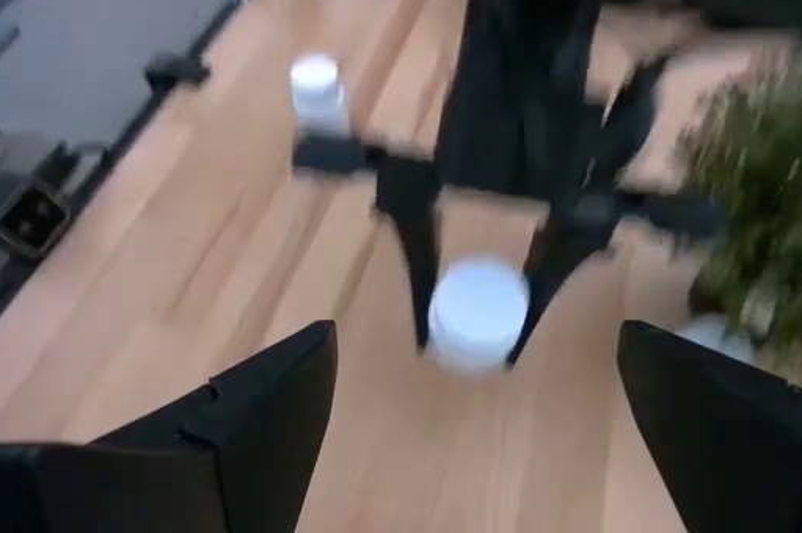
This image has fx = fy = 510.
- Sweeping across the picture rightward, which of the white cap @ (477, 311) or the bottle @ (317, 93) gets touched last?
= the white cap
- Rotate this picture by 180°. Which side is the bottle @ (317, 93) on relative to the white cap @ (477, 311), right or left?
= right
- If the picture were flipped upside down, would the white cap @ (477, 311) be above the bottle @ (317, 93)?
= yes
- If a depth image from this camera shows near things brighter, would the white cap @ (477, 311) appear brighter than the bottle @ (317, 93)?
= yes
